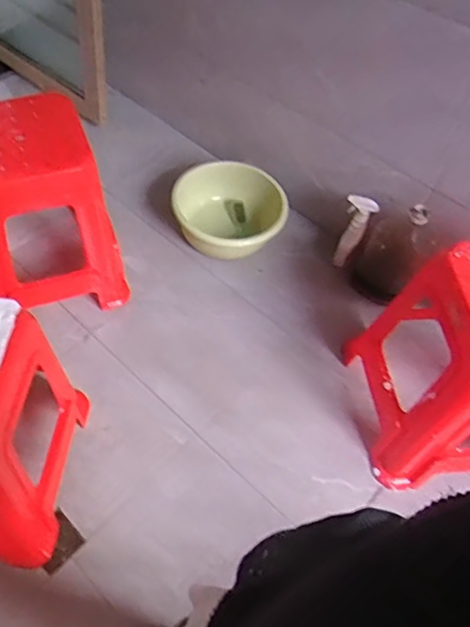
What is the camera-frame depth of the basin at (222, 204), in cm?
168.4
